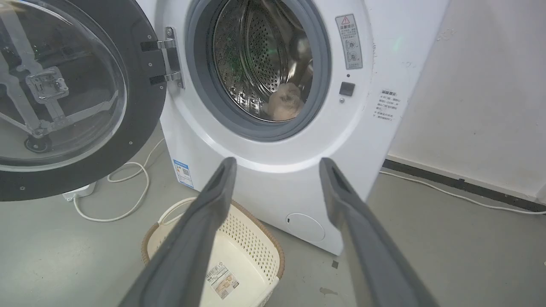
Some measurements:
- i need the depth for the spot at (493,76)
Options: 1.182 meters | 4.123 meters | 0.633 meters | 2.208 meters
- 0.633 meters
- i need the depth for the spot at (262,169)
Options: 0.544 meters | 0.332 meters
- 0.544 meters
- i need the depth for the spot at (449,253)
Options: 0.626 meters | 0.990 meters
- 0.626 meters
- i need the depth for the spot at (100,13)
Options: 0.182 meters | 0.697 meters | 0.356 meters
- 0.356 meters
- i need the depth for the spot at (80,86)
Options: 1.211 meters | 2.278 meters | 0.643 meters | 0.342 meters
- 0.342 meters
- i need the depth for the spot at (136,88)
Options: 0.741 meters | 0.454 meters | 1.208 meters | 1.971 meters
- 0.454 meters
